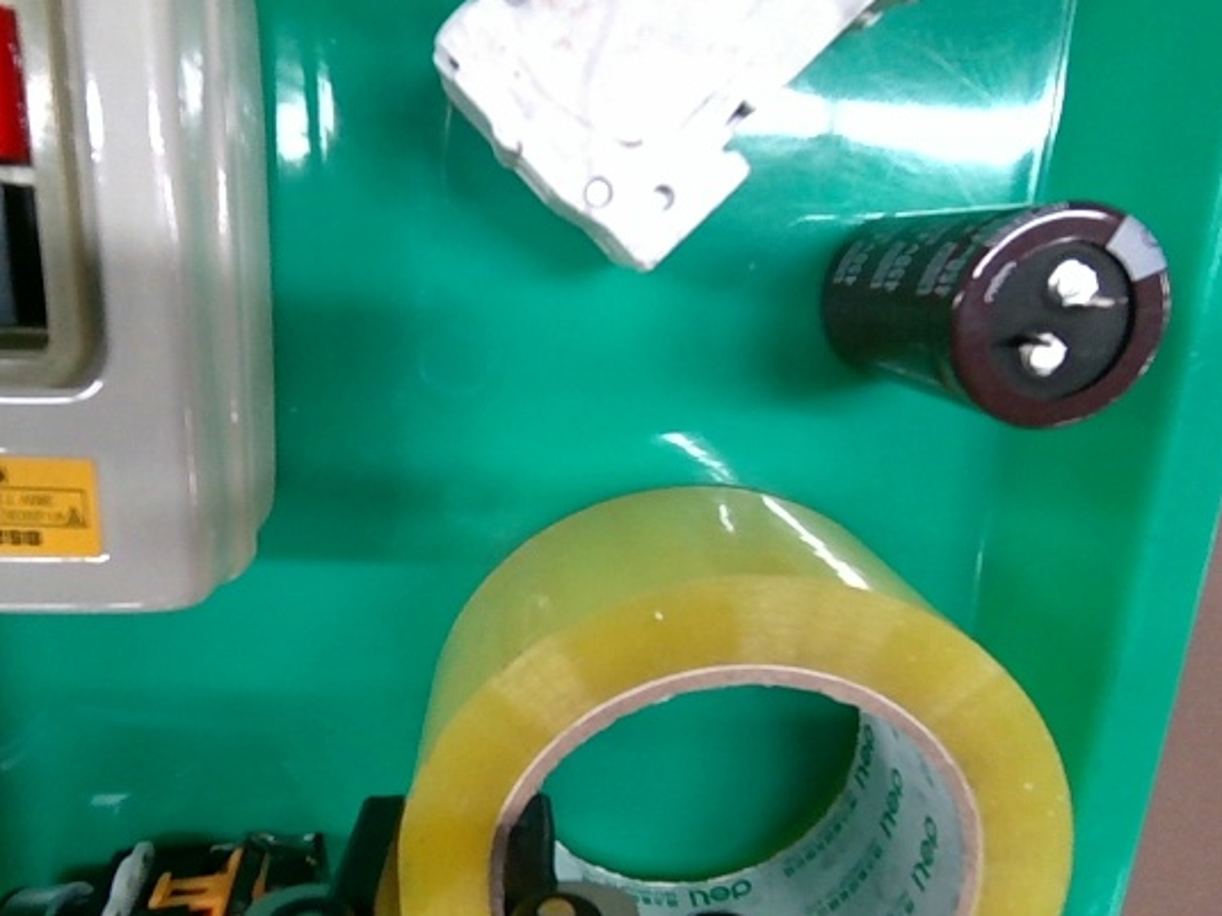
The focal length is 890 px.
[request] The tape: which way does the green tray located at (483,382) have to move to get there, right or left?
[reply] right
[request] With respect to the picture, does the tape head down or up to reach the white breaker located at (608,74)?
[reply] up
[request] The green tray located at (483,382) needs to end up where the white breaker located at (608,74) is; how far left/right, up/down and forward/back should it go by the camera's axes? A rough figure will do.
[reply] 19 millimeters to the right, then 35 millimeters up, then 47 millimeters back
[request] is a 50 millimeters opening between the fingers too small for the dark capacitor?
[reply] no
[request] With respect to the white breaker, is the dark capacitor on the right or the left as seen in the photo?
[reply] right
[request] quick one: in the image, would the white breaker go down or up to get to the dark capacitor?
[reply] down
